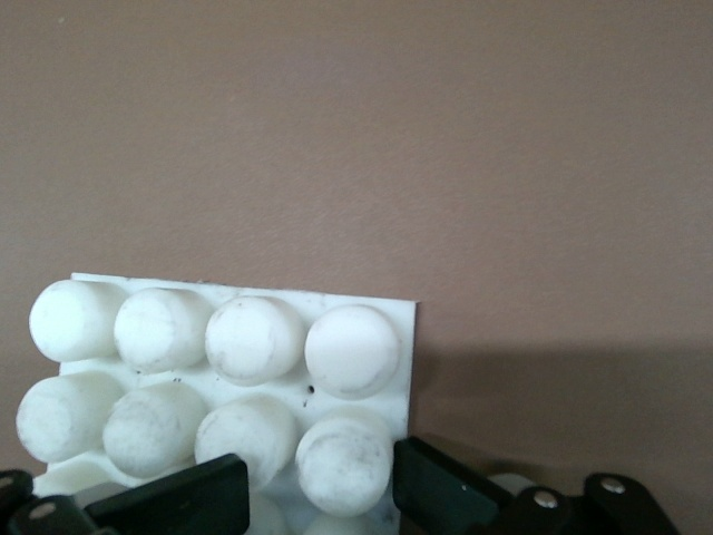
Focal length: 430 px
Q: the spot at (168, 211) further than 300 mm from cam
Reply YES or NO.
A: NO
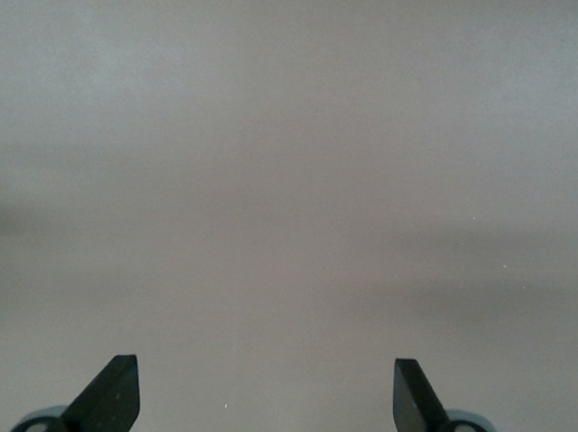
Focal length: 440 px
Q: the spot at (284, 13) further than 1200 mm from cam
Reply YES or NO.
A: NO
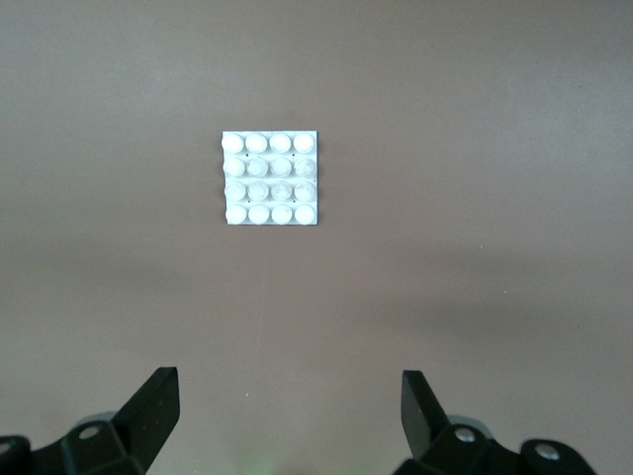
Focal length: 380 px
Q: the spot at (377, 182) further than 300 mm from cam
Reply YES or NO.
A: YES
